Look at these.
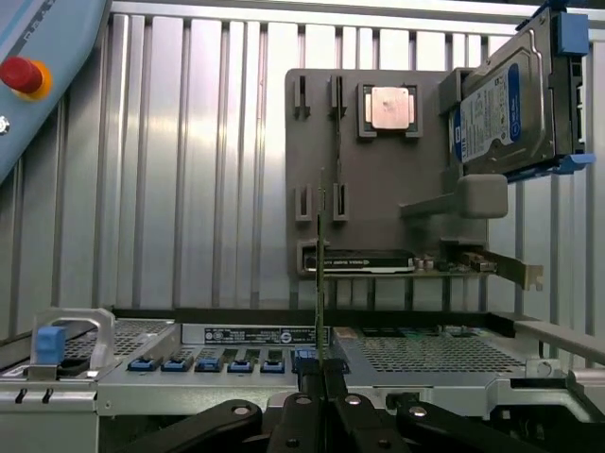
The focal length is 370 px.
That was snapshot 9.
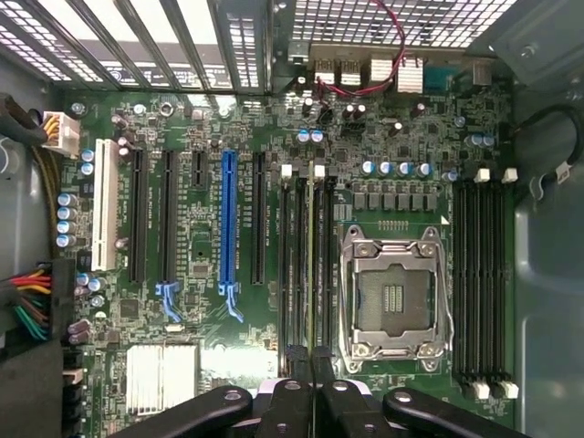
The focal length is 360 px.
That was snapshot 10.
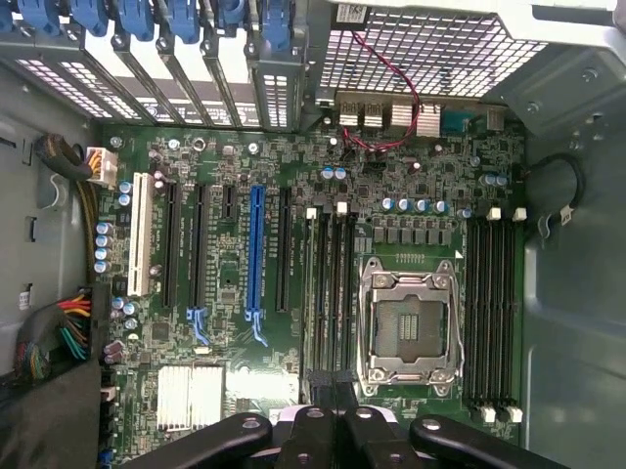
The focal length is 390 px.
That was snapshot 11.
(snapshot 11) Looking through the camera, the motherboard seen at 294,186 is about 29.1 centimeters away.
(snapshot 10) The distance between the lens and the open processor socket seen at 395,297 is 25.4 centimeters.
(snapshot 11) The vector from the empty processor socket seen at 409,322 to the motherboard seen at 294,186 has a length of 13.4 centimeters.
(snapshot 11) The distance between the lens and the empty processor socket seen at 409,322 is 29.0 centimeters.
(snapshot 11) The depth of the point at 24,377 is 20.4 centimeters.
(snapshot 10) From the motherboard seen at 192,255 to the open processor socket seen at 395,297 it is 14.6 centimeters.
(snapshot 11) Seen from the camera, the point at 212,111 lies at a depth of 25.7 centimeters.
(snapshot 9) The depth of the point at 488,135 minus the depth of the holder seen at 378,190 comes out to -7.1 centimeters.
